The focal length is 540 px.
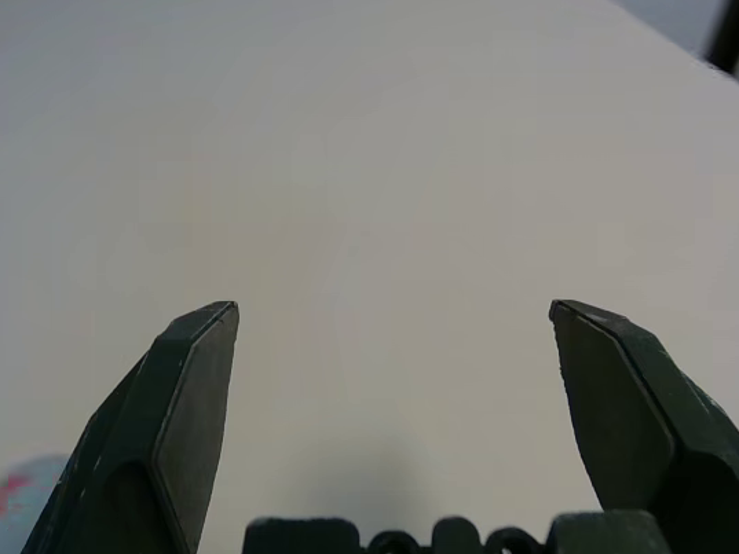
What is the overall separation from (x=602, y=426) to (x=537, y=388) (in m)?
0.132

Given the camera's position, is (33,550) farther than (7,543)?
No

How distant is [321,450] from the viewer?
0.212 metres

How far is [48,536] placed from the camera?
2.72 inches

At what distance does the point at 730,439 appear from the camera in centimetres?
7.9

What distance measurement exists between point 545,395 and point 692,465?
154 mm

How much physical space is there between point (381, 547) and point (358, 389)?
175 mm

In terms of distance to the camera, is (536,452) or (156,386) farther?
(536,452)

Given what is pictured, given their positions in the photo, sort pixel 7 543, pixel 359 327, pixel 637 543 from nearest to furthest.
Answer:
pixel 637 543 → pixel 7 543 → pixel 359 327

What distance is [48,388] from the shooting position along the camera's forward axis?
0.243 metres

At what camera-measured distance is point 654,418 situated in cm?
8.5

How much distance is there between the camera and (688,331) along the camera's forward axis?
250 mm

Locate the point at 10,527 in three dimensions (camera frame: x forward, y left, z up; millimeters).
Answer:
(193, 134, -93)

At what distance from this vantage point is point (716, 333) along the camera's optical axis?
0.813 feet

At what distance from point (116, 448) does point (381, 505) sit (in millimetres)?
135

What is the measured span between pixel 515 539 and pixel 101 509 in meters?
0.056

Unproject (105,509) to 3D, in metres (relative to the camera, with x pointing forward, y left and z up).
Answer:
(0.075, 0.038, -0.033)

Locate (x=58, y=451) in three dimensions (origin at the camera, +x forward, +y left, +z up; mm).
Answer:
(217, 129, -73)

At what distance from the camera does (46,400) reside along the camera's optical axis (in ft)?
0.778

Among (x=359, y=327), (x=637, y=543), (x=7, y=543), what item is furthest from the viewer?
(x=359, y=327)

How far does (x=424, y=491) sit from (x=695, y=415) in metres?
0.133

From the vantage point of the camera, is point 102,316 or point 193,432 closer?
point 193,432

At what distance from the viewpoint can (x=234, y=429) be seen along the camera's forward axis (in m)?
0.222
